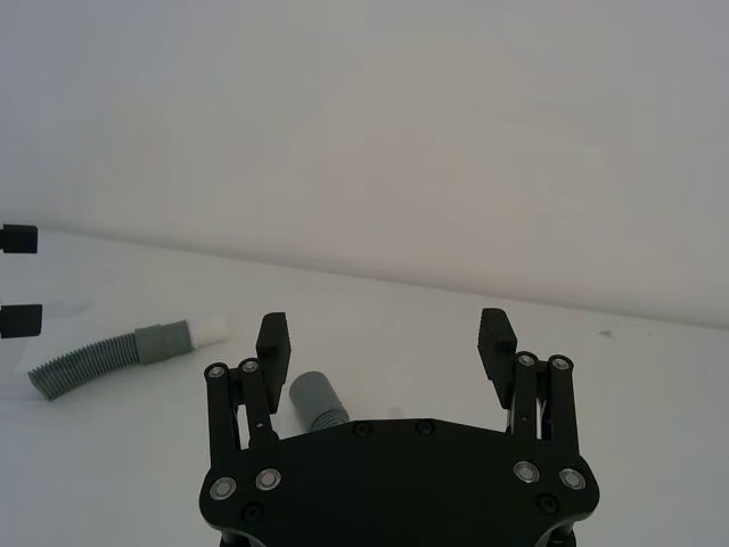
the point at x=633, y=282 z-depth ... 42 cm
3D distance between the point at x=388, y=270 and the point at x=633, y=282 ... 23 cm
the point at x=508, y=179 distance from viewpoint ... 39 cm
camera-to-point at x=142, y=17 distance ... 40 cm
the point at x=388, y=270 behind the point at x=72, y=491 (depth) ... 21 cm
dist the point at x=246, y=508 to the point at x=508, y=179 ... 35 cm
